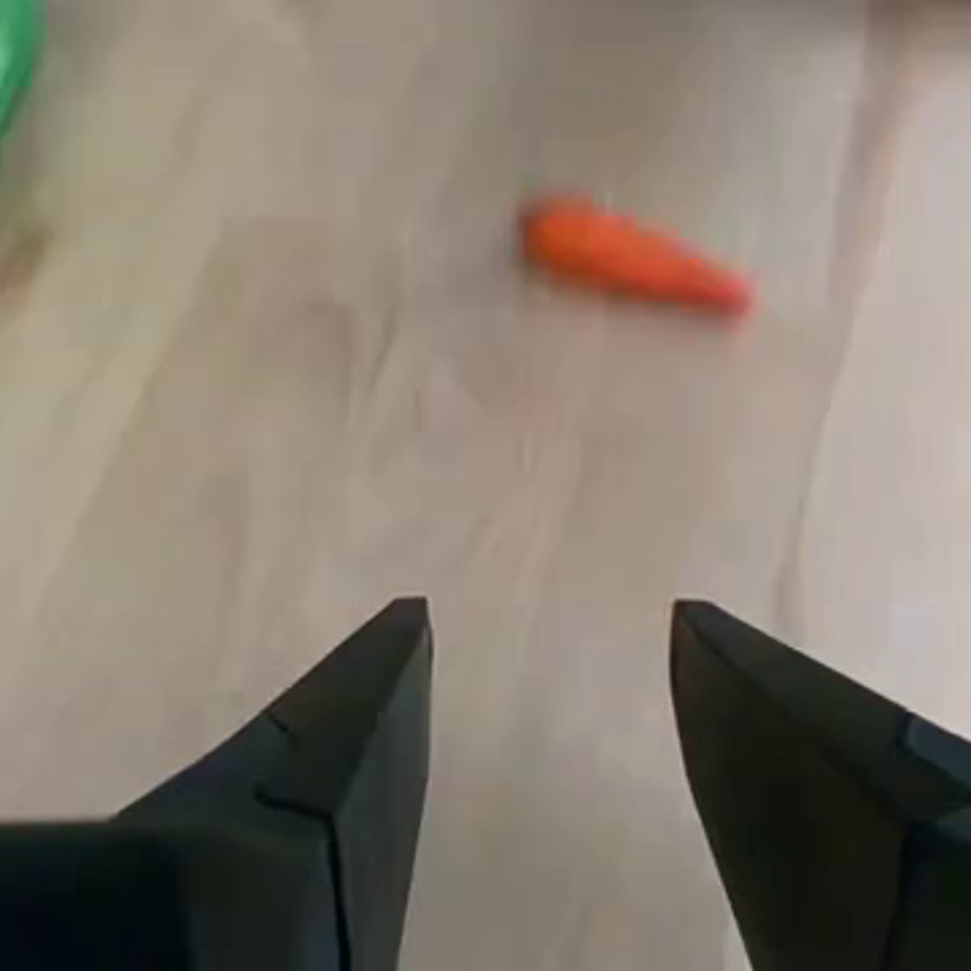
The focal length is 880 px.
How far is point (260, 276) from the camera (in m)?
0.201
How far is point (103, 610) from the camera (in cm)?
17.1
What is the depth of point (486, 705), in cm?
16.9
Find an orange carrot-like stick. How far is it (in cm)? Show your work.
Position in the image: (592, 246)
Edges: (524, 225), (752, 290)
Span in the image = √((752 - 524)² + (290 - 225)²) = 237 px
Real span ≈ 5.5 cm
Distance from the camera = focal length · real span / span in the image = 880 · 5.5 / 237 = 20.4 cm
